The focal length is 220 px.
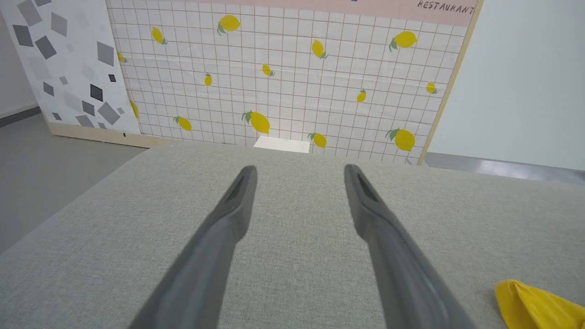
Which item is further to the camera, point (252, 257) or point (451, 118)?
point (451, 118)

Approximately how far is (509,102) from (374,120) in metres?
0.624

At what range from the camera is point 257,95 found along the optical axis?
2.870 ft

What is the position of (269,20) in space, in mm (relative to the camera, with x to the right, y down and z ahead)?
(-75, -456, 739)

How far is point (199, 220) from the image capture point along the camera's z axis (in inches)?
10.17

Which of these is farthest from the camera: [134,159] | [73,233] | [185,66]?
[185,66]

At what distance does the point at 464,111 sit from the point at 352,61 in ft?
1.957

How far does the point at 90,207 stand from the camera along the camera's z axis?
278 millimetres

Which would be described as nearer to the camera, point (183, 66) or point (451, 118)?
point (183, 66)

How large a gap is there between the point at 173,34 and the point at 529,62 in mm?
1376

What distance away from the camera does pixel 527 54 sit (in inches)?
32.44

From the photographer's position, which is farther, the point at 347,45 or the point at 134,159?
the point at 347,45

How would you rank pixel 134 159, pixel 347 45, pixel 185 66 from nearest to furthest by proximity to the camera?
1. pixel 134 159
2. pixel 347 45
3. pixel 185 66

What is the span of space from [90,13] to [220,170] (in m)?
0.956

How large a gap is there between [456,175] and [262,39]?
70.4cm

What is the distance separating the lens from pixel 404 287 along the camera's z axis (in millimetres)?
56

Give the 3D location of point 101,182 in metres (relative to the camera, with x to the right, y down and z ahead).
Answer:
(-0.316, 0.042, 0.360)

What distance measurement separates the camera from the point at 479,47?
840 millimetres

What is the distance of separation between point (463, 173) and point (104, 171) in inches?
48.09

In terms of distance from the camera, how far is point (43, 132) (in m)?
1.194

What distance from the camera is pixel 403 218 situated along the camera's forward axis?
27.2 centimetres

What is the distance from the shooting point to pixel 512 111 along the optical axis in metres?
0.935

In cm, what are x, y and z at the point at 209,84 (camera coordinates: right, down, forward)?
(-32.4, -28.6, 87.6)
